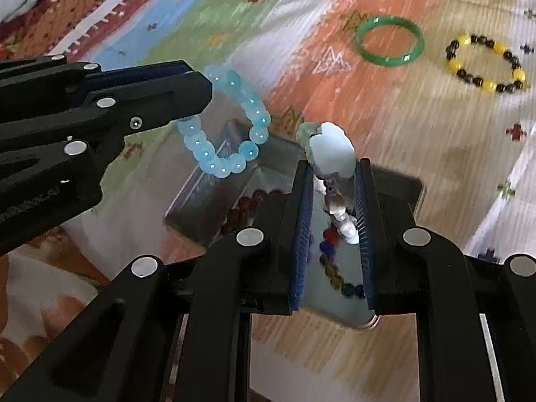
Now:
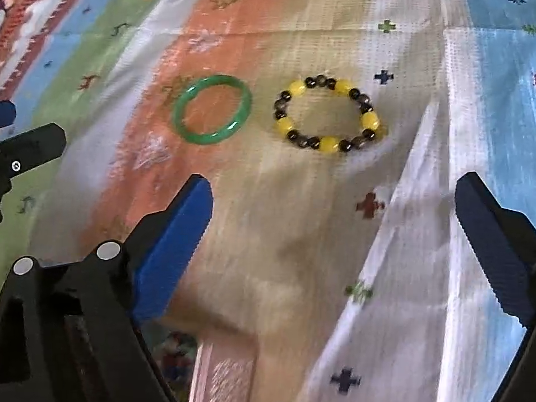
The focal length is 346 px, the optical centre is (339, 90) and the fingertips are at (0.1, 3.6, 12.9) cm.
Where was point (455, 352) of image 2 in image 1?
out of view
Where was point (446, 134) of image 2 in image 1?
out of view
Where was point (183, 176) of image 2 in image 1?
[363, 86]
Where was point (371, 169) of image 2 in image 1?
[517, 109]
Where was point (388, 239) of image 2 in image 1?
[528, 158]
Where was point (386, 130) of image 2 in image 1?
[529, 85]
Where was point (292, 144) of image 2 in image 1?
[460, 79]
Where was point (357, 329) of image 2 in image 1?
[502, 218]
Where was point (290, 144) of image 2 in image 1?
[457, 79]
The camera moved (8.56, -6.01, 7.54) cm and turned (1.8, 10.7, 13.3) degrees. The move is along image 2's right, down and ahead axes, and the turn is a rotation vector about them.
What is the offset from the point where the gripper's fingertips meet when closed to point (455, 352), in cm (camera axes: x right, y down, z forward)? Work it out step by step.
Match in image 1: out of view, so can't triangulate
Depth by eye ≈ 14.8 cm
Right of the camera ≈ 6.7 cm
Down from the camera ≈ 15.1 cm
From the fingertips = (right, down, depth) - fingertips = (6.7, 15.1, 14.8) - (0.1, 3.6, 12.9) = (6.6, 11.5, 1.9) cm
Between the fingers? no
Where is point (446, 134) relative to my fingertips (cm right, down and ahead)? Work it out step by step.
Match in image 1: out of view, so can't triangulate
Depth by eye ≈ 24.5 cm
Right of the camera ≈ 7.9 cm
Down from the camera ≈ 3.3 cm
From the fingertips = (right, down, depth) - fingertips = (7.9, 3.3, 24.5) - (0.1, 3.6, 12.9) = (7.8, -0.3, 11.6) cm
Between the fingers? no
